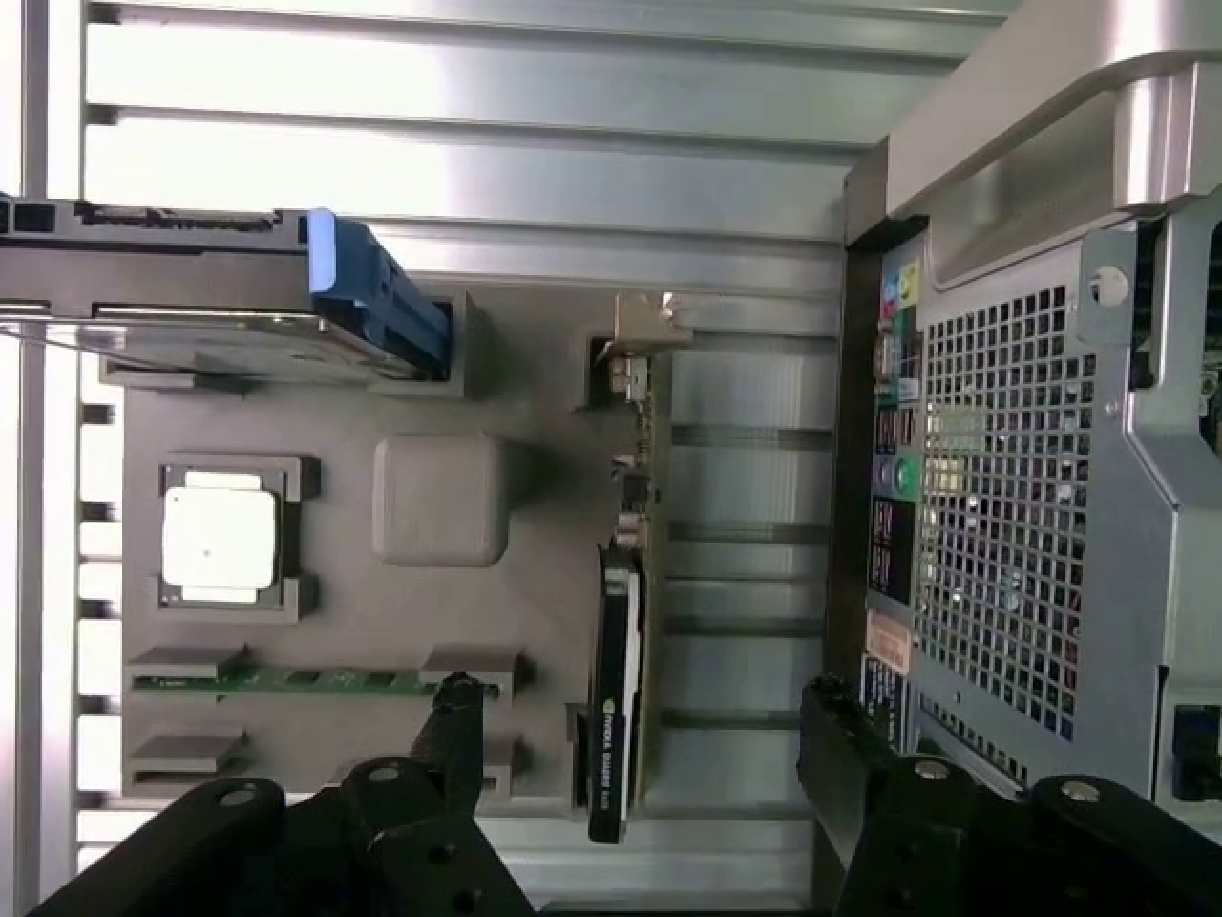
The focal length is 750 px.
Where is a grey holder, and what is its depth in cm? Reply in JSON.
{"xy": [442, 501], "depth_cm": 16.4}
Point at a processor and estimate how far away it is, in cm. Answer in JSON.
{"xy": [220, 537], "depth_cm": 28.4}
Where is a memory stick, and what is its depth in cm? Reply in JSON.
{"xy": [289, 677], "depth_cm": 29.1}
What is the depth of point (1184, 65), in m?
0.15
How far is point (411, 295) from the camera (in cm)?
21.0
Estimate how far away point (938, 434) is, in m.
0.25
